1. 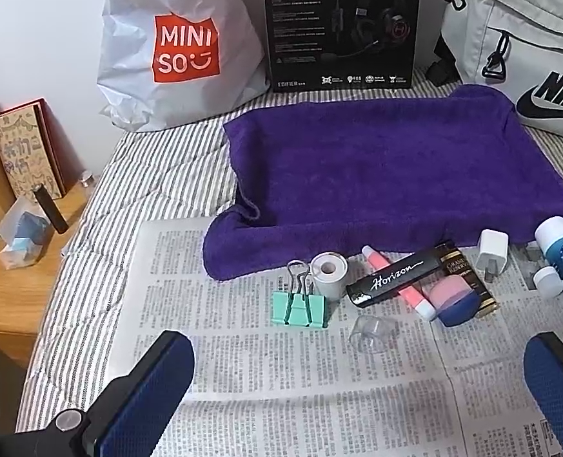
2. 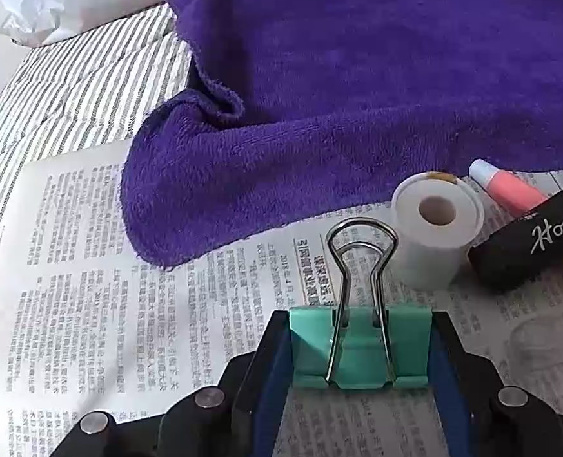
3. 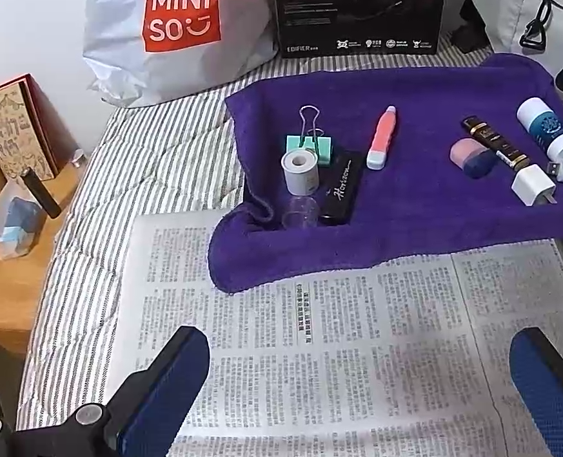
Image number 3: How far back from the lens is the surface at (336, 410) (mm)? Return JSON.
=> {"result_mm": 232}
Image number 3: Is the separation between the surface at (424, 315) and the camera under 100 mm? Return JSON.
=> {"result": false}
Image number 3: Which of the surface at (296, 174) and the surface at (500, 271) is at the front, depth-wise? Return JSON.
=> {"result": "surface at (500, 271)"}
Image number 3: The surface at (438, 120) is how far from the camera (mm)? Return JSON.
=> {"result_mm": 376}
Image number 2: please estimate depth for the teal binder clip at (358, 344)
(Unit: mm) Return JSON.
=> {"result_mm": 107}
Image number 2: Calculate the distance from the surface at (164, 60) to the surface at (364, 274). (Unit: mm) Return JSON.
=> {"result_mm": 205}
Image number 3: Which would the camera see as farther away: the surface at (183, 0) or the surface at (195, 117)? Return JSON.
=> {"result": "surface at (195, 117)"}
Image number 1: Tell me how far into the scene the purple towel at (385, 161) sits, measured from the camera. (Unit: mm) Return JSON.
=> {"result_mm": 429}
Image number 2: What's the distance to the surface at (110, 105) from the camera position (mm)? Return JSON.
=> {"result_mm": 226}
